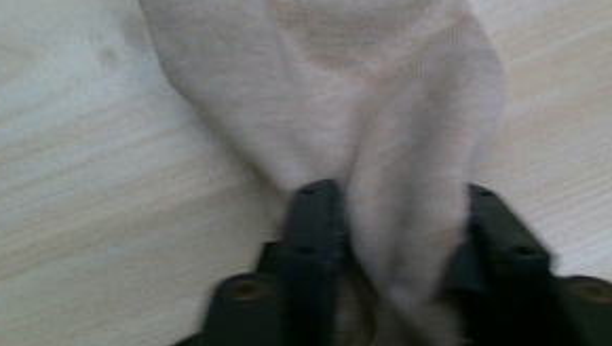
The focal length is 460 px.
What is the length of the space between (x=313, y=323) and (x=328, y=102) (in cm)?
4.8

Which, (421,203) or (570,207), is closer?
(421,203)

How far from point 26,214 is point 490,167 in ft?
0.384

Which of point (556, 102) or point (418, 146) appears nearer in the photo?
point (418, 146)

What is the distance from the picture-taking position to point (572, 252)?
0.393 ft

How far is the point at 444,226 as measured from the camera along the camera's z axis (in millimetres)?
85

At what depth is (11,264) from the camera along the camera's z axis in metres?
0.114

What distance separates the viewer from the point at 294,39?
0.329ft

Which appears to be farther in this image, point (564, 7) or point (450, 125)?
point (564, 7)

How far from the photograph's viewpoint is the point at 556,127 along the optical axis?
12.3 cm

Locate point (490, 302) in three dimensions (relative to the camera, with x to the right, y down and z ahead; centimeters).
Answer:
(3.2, 2.2, 7.5)

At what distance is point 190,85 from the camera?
9.5 cm

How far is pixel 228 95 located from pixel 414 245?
48mm

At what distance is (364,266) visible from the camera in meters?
0.091

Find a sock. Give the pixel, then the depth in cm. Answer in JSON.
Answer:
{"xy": [328, 60], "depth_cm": 10.2}

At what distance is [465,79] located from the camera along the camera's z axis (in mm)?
95

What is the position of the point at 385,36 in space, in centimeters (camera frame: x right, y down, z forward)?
(1.8, -3.1, 10.3)

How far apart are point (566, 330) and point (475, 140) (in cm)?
4.4
